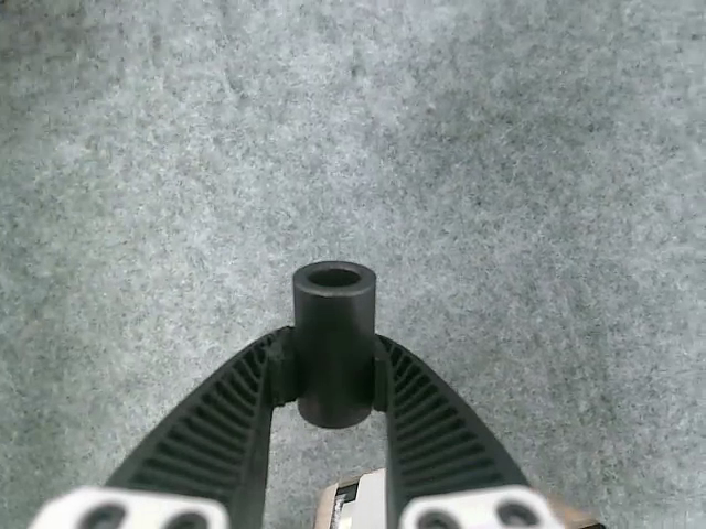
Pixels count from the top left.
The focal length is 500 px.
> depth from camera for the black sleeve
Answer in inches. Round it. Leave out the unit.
4
